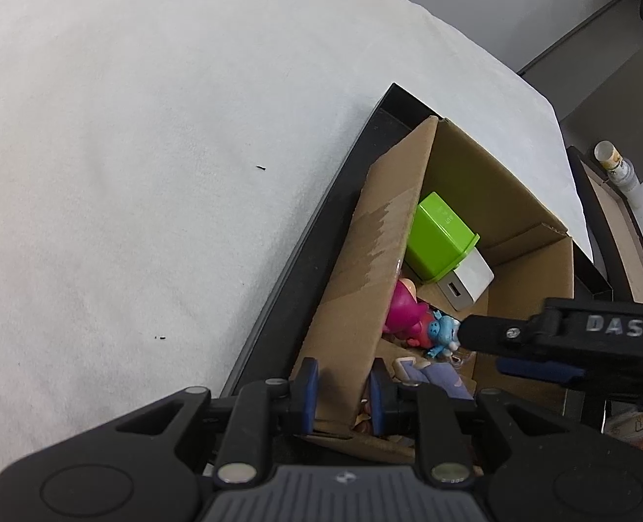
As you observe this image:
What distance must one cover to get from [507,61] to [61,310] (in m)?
1.740

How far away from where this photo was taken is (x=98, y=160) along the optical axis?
0.626ft

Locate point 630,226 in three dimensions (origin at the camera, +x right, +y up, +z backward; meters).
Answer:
(0.803, 0.101, -0.670)

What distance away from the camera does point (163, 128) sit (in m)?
0.218

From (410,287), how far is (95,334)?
7.69 inches

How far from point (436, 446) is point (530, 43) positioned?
5.594 ft

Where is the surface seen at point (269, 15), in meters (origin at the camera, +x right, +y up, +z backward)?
(-0.059, 0.262, -0.313)

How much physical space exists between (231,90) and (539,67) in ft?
5.110

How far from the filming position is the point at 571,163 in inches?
21.89

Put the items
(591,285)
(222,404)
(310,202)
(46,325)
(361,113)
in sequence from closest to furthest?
(222,404) → (46,325) → (310,202) → (361,113) → (591,285)

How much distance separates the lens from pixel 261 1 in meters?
0.319

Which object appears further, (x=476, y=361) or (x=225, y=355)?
(x=476, y=361)

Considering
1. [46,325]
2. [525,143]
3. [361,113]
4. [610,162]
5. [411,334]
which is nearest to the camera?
[46,325]

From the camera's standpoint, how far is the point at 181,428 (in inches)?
2.75

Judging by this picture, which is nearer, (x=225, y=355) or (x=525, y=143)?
(x=225, y=355)

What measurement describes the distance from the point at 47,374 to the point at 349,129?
0.286 metres

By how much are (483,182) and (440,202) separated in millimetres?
36

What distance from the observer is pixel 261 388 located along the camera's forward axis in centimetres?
9.4

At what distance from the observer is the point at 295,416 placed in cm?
9.1

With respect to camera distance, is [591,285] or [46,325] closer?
[46,325]

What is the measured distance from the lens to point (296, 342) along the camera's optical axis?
8.22 inches

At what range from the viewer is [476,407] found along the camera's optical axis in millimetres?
85

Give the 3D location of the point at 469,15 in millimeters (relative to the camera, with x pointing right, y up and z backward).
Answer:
(586, 1022, -1122)
